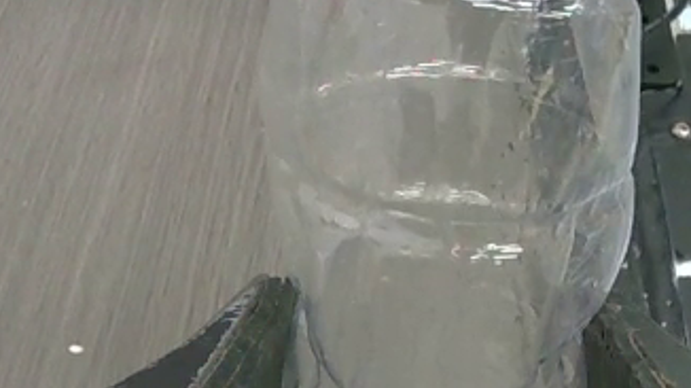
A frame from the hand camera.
<question>Hey, is the bottle seen at column 450, row 66 within 80mm of your fingertips right now? Yes or no?</question>
<answer>yes</answer>
